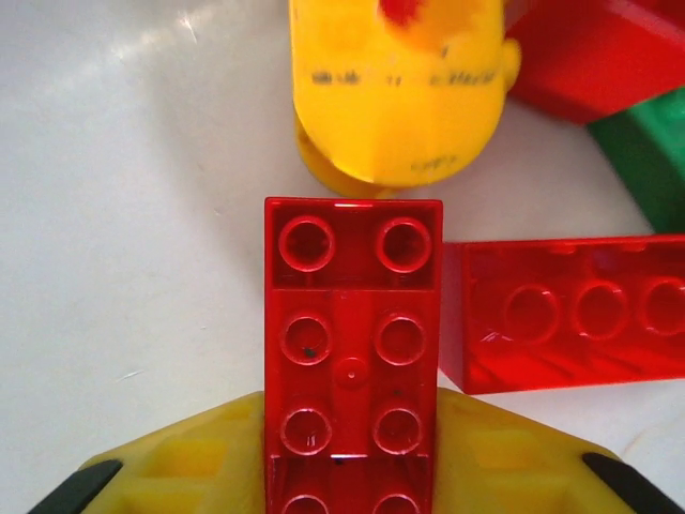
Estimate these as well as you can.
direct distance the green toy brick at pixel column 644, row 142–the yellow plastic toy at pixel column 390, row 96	66 mm
